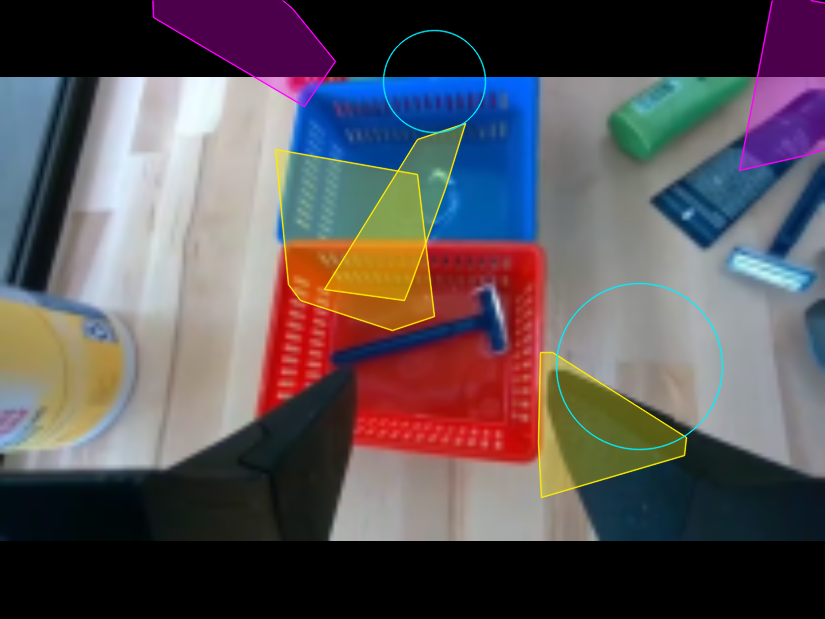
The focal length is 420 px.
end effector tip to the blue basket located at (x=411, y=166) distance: 9 in.
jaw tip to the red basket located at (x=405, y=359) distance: 7 in.
